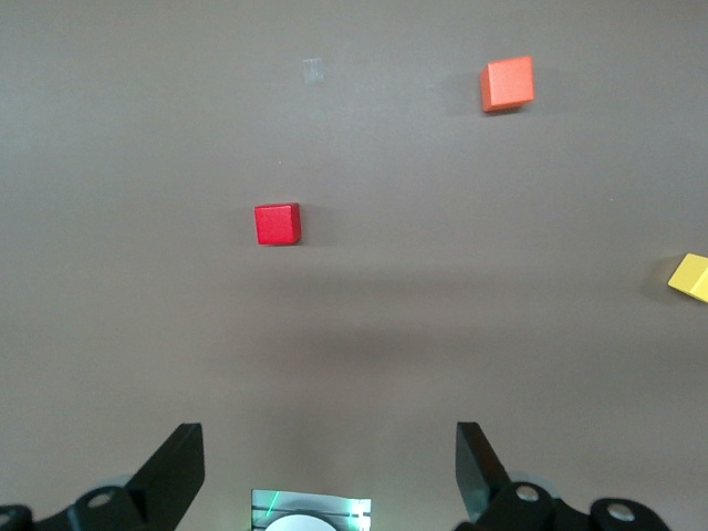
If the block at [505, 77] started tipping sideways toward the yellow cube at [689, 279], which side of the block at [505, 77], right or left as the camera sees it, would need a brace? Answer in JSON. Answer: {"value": "right"}
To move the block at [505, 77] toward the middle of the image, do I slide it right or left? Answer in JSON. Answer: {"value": "left"}
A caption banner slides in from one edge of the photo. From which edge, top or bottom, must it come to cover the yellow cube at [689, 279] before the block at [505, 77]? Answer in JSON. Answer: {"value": "bottom"}
